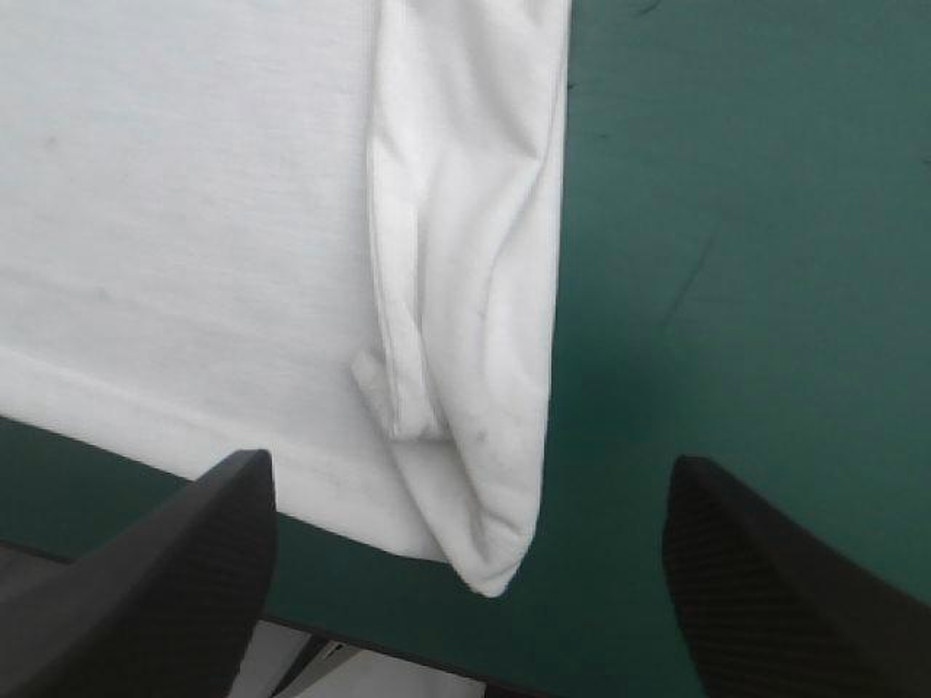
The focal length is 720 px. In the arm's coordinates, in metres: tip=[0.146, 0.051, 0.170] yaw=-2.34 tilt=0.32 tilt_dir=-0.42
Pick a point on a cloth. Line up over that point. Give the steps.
Cloth: at (224, 170)
Going straight down, the gripper lands at: (497, 420)
Offset right in the picture: about -0.086 m
Offset up in the picture: about 0.069 m
Picture right, in the arm's axes = (cos(yaw), sin(yaw)) = (cos(-2.34), sin(-2.34)) = (-0.696, -0.718)
Picture up, in the arm's axes = (-sin(yaw), cos(yaw)) = (0.718, -0.696)
Move = offset right * picture right + offset up * picture up = -0.086 * (-0.696, -0.718) + 0.069 * (0.718, -0.696) = (0.109, 0.014) m
New position = tip + move = (0.146, 0.051) + (0.109, 0.014) = (0.255, 0.065) m
Distance to move = sqrt(0.109^2 + 0.014^2) = 0.110 m
Lined up before moving (within 0.02 m)? 0.110 >= 0.02, so no
